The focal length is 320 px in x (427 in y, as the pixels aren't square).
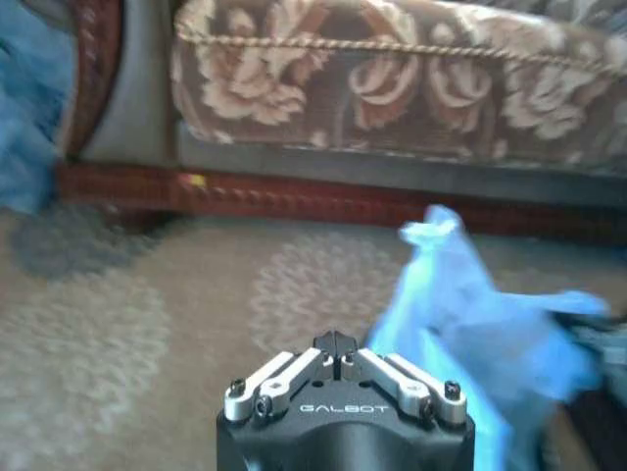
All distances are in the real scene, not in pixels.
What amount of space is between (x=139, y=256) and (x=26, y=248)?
9.79 inches

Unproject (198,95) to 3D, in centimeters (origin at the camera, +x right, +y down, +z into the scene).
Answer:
(-22.2, -19.9, 58.9)

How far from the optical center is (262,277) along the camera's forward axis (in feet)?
2.592

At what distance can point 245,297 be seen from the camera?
0.743m

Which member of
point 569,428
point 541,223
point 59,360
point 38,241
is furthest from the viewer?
point 541,223

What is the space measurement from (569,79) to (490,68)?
183 mm

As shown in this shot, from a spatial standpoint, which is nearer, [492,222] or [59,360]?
[59,360]

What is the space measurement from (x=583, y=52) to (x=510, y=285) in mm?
453

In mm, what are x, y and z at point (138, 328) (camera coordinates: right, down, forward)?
(-368, 137, 650)

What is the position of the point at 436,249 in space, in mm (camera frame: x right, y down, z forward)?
(106, 7, 286)

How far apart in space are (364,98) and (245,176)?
31.4cm

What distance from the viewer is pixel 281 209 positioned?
79.9 cm

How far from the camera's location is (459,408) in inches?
4.86

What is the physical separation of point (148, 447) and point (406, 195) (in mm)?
680

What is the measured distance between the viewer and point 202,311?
702 millimetres

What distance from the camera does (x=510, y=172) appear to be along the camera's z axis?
82.4cm

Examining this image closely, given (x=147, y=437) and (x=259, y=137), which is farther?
(x=259, y=137)

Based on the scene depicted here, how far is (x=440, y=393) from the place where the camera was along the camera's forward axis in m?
0.129

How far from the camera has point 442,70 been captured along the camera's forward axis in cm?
61.8

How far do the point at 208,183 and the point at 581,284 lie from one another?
1.082 metres

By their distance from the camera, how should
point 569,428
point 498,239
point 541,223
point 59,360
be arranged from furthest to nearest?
point 498,239, point 541,223, point 569,428, point 59,360

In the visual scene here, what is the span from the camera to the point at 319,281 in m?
0.811

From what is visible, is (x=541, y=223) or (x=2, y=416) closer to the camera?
(x=2, y=416)
